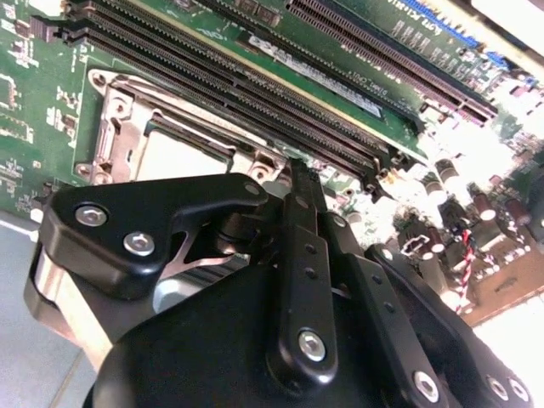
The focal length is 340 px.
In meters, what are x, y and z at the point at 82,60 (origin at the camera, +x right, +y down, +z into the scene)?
(-0.080, -0.060, 0.141)

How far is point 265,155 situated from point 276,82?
3.5cm

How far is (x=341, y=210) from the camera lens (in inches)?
6.99

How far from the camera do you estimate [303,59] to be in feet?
0.404

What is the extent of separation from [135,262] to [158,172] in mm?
104

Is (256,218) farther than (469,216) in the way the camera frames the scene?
No

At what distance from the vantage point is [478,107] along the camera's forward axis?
0.126 m

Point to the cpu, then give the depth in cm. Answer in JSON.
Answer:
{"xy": [174, 156], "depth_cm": 15.8}

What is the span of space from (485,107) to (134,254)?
0.430 ft

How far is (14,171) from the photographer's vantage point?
0.186 metres

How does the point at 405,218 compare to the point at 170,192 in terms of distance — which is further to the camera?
the point at 405,218

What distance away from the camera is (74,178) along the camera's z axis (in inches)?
7.29

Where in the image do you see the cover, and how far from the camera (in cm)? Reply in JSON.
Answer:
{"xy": [115, 137], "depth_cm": 15.7}

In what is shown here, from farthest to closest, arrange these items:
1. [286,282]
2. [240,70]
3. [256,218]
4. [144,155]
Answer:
[144,155] → [240,70] → [256,218] → [286,282]

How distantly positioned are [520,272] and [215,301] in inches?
6.15

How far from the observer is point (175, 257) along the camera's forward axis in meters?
0.095

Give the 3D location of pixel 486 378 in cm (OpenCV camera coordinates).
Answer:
(5.2, 4.2, 8.0)

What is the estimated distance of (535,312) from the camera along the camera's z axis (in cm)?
20.7

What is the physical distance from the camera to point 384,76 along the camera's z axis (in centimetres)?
13.2
